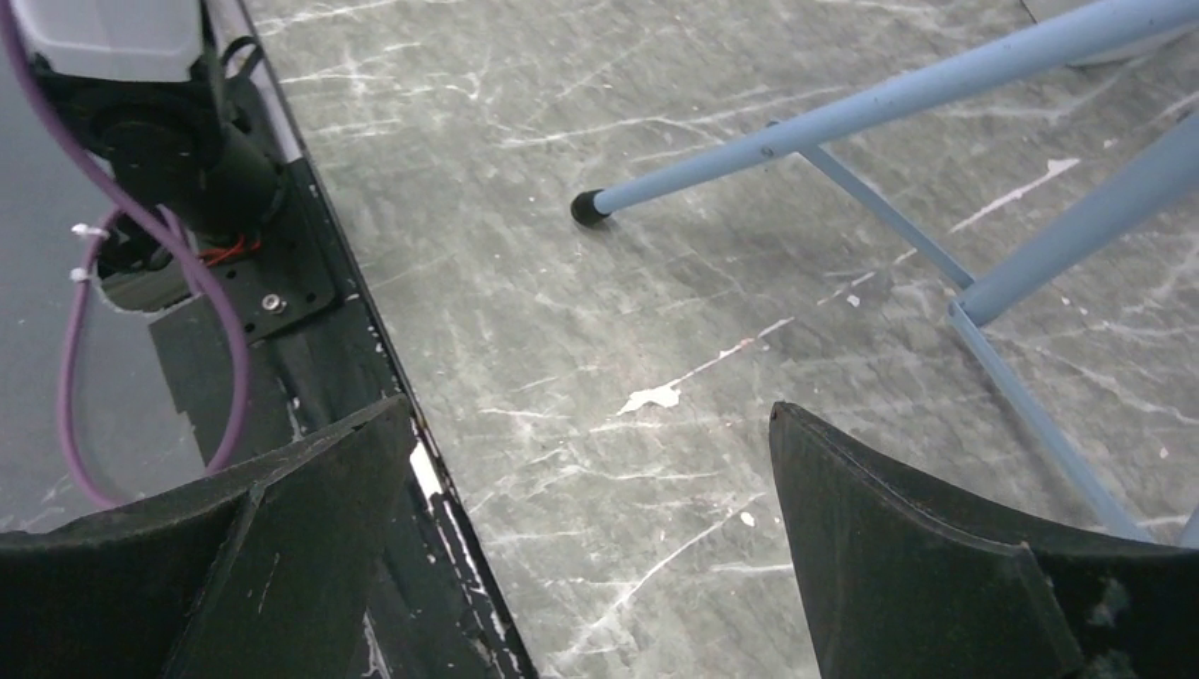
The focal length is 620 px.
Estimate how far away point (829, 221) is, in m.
0.380
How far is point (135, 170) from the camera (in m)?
0.302
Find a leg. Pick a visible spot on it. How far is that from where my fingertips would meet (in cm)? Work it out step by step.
Where the fingertips would meet: pixel (586, 414), depth ≈ 14.9 cm
Leg: pixel (1155, 180), depth ≈ 19.5 cm
Forward = object depth - fingertip depth = 19.5 - 14.9 = 4.6 cm
Right of the fingertips ≈ 18.1 cm
Down from the fingertips ≈ -6.9 cm
Straight-line distance = √(forward² + right² + down²) = √(4.6² + 18.1² + (-6.9)²) = 19.9 cm
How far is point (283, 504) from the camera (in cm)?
9.2
